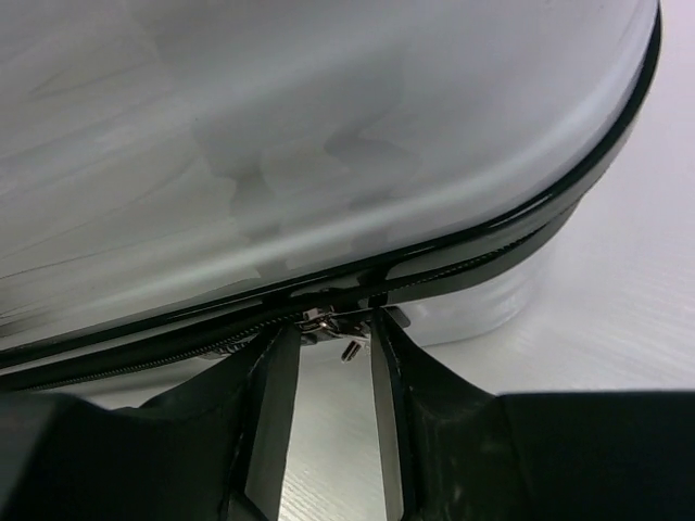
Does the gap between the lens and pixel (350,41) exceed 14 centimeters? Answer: no
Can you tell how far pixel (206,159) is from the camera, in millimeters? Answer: 79 millimeters
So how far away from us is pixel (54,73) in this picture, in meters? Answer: 0.067 meters
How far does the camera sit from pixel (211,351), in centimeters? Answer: 12.7 centimeters
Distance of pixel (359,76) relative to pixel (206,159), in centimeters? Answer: 3.2 centimeters
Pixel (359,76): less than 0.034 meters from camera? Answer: no
